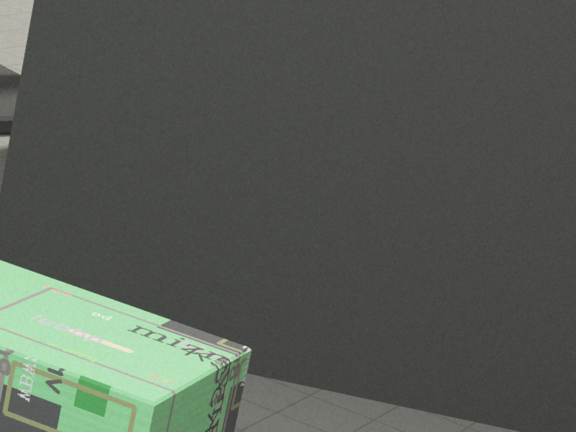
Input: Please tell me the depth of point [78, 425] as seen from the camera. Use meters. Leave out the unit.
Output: 0.536
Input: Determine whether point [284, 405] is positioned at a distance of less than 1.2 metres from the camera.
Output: Yes
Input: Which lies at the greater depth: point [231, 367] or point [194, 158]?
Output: point [194, 158]
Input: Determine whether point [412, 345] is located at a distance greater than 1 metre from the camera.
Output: No
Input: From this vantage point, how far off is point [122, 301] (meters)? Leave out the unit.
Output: 0.774
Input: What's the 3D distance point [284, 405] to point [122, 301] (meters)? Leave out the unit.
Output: 0.074
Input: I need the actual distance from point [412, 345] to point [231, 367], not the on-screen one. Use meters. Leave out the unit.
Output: 0.212
